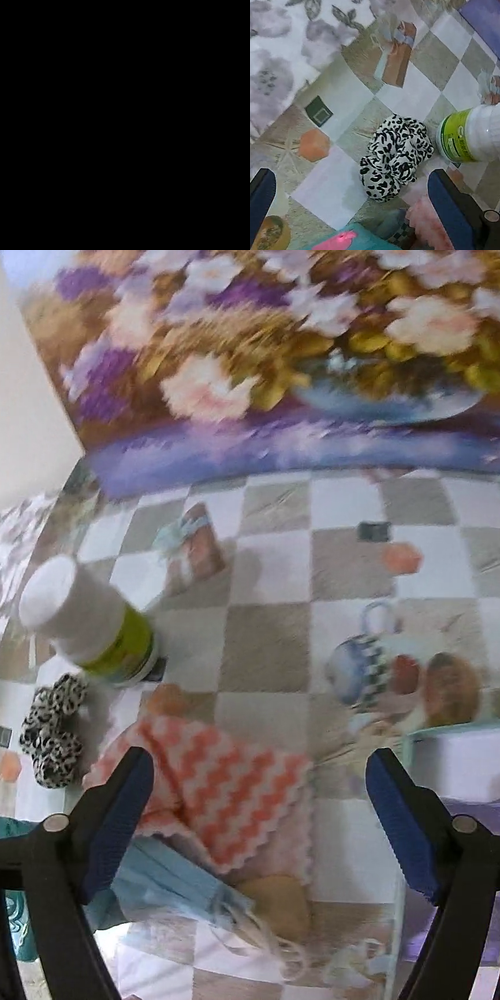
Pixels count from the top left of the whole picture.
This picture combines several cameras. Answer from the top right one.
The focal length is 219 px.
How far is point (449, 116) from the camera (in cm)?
22.9
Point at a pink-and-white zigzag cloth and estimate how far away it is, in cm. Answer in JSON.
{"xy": [426, 228], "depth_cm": 18.6}
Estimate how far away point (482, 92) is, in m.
0.281
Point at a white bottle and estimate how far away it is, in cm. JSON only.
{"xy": [483, 133], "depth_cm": 17.1}
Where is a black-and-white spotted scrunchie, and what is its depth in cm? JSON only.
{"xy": [396, 153], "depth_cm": 19.0}
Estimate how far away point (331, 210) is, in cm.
20.0
